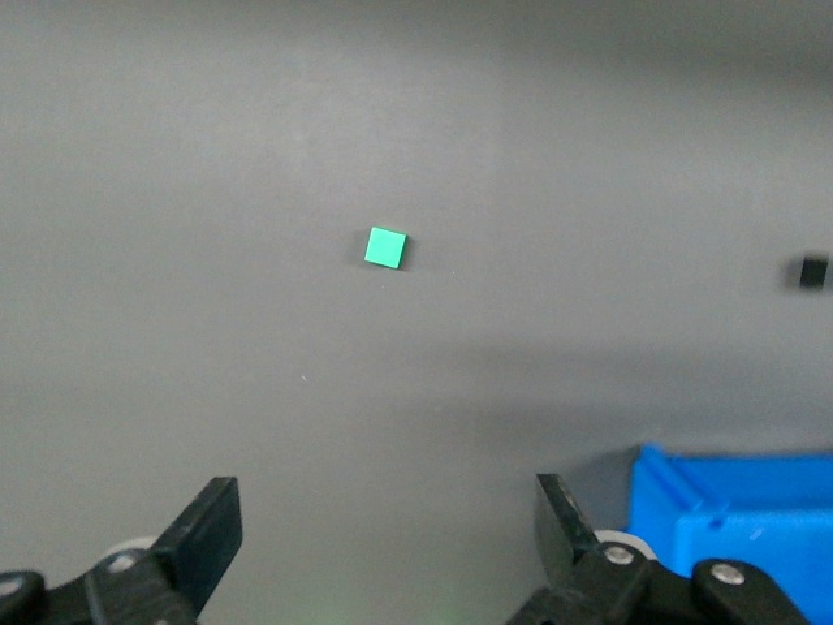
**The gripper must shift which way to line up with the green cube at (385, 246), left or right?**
Left, as far as I can tell.

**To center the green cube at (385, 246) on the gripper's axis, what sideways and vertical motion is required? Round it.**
The gripper should go 3cm left and 10cm up.

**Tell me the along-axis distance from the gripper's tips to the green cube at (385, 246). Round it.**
About 37cm along the axis.

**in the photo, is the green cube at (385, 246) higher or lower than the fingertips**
In the photo, the green cube at (385, 246) appears higher than the fingertips.

